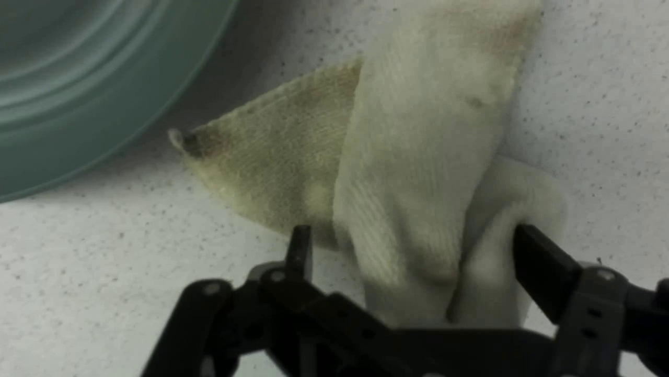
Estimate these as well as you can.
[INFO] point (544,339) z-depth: 9.2 cm.
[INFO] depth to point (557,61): 16.0 cm.
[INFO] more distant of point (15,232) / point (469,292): Point (15,232).
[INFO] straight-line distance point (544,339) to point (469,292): 5.5 cm.
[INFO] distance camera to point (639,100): 17.4 cm.
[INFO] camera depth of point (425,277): 14.0 cm.
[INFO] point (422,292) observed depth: 14.0 cm.
